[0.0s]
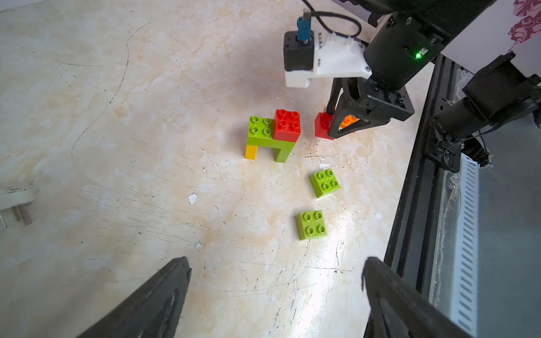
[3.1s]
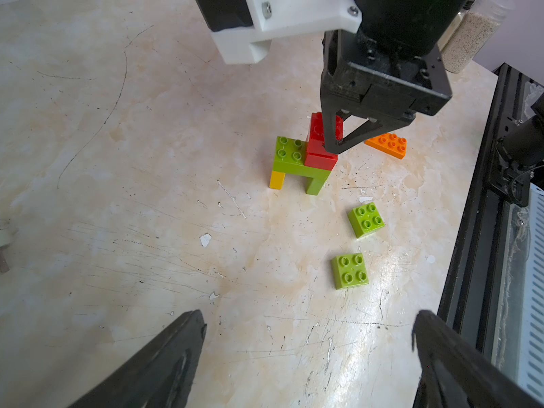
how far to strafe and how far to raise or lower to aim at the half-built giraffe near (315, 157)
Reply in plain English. Move the gripper 12 millimetres right and 16 millimetres up.
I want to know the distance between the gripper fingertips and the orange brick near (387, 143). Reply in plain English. Roughly 315 millimetres.
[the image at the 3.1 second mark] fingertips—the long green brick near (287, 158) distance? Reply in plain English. 172 millimetres from the fingertips.
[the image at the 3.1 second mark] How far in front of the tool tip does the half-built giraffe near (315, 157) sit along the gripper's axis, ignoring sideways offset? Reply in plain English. 160 millimetres forward.
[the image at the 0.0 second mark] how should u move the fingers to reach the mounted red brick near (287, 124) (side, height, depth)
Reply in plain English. It's 19 millimetres right, 20 millimetres up and 171 millimetres forward.
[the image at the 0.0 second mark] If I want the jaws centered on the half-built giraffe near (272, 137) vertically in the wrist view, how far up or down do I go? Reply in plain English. A correction of 3 millimetres up.
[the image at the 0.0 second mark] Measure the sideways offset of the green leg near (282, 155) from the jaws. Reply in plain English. Roughly 16 millimetres right.
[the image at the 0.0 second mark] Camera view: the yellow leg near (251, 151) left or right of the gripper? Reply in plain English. Should be left.
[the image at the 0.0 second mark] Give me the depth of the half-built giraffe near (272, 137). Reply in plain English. It's 246 millimetres away.
